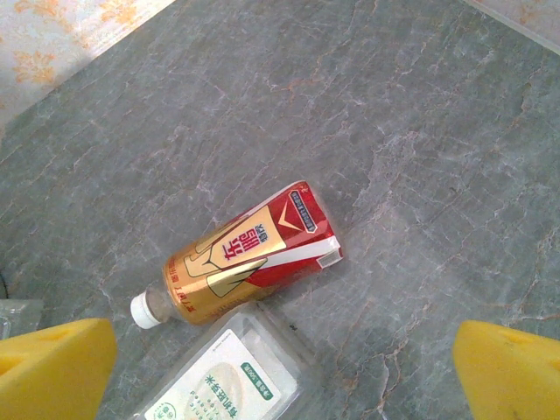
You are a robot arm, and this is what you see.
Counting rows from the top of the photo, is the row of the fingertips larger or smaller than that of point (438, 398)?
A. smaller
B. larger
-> A
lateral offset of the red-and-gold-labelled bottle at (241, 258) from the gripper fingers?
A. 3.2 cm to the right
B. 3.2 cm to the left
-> B
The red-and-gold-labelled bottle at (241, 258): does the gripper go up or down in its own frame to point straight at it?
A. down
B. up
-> A
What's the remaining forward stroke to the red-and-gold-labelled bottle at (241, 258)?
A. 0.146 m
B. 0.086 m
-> A
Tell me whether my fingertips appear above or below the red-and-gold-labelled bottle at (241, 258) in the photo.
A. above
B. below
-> B
